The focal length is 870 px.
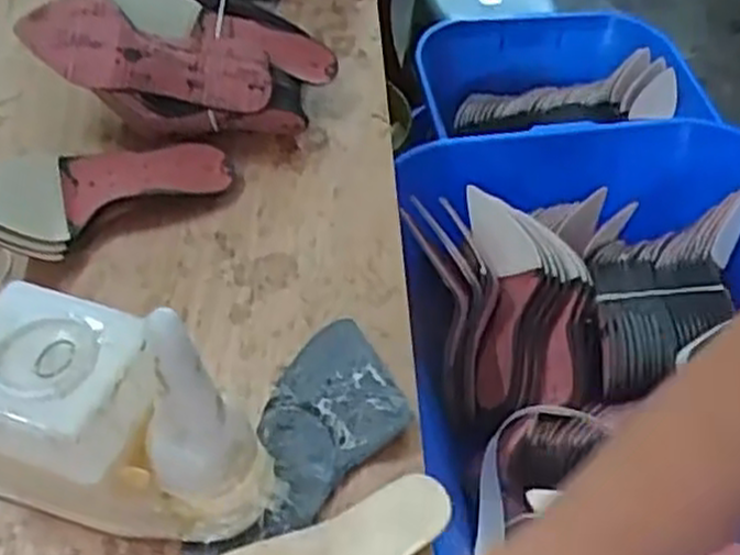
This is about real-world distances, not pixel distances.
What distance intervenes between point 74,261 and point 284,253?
0.18m

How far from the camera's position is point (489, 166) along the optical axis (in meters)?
1.00

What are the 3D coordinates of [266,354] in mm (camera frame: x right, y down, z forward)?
(-84, 63, 720)

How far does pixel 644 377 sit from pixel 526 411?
0.16m

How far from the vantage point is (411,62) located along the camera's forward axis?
1.62 metres

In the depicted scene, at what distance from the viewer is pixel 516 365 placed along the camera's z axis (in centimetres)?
89.3

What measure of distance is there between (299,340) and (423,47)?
0.99 m

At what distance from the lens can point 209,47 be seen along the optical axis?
0.82 metres

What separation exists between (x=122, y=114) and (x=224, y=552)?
45.0 cm

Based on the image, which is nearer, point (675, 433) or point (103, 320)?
point (675, 433)

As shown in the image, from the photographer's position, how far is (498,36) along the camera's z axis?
1617mm

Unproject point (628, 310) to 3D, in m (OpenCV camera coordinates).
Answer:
(0.288, 0.037, 0.957)

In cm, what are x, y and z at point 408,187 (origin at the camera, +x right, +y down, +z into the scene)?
(4.3, -10.0, 96.6)

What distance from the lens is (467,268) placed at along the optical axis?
91.4 centimetres

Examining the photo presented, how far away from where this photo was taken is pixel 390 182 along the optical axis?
33.22 inches

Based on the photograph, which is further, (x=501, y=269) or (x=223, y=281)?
(x=501, y=269)

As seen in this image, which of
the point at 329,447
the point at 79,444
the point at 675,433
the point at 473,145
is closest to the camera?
the point at 675,433

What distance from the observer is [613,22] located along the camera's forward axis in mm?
1603

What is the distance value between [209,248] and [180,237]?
0.091ft

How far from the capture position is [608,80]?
166.4 centimetres

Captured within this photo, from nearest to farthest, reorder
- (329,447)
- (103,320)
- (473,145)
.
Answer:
(103,320) < (329,447) < (473,145)

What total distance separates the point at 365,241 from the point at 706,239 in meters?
0.47

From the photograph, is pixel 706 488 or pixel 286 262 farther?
pixel 286 262
